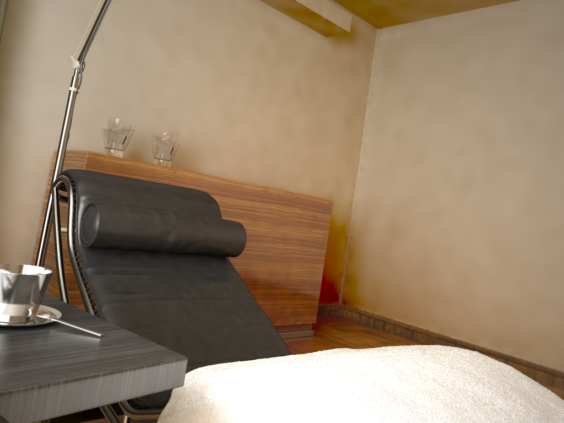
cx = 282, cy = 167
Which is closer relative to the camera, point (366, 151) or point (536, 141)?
point (536, 141)

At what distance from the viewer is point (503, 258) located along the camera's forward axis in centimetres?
318

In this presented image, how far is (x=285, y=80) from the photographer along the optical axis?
11.5 ft

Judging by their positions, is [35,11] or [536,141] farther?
[536,141]

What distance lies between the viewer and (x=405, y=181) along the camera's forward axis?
149 inches

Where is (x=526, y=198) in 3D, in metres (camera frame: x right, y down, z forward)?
(1.58, 0.20, 3.14)

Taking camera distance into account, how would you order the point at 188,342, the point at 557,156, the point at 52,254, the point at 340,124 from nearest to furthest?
the point at 188,342 < the point at 52,254 < the point at 557,156 < the point at 340,124

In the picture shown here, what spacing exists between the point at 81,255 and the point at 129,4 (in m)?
1.73

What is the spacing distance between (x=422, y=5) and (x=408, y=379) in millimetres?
3383

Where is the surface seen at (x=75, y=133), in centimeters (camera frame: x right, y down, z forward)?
(-106, -18, 250)

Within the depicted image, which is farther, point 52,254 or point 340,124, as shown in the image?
point 340,124

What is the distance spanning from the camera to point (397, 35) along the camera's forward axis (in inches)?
161

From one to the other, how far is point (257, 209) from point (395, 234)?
1.44m

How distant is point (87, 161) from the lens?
2.11m

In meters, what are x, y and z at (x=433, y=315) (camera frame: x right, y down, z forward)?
(1.07, 1.05, 3.44)

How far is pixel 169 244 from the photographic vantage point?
1.54 meters

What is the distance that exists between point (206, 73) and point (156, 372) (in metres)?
2.53

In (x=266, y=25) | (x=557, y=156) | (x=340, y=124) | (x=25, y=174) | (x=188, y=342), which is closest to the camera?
(x=188, y=342)

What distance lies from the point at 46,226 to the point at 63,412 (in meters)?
1.31

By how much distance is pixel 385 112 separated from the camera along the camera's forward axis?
4048mm

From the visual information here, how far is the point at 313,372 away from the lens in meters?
0.78

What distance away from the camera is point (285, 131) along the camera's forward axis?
353 cm

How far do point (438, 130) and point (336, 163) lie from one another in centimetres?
83
